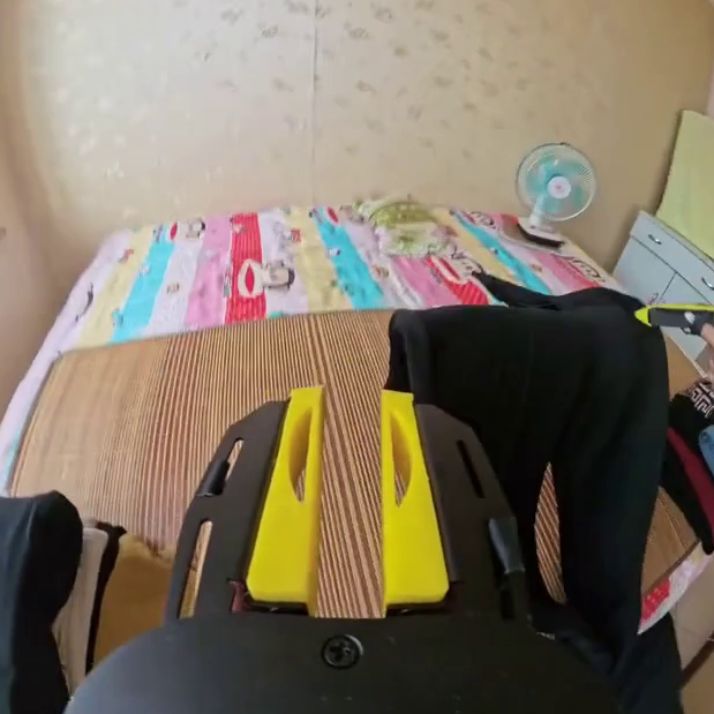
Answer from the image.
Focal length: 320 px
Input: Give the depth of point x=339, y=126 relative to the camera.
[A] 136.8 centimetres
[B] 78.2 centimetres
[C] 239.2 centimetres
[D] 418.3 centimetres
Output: [A]
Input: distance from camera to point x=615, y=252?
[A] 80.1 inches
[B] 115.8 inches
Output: [A]
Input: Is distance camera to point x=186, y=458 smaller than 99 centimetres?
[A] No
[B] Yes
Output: [B]
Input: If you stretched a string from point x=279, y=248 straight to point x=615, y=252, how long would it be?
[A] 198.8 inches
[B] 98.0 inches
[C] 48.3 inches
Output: [B]
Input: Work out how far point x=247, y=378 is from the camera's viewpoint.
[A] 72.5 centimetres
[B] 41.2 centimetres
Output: [A]
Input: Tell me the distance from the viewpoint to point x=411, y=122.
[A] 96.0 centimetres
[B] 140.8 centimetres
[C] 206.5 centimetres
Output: [B]
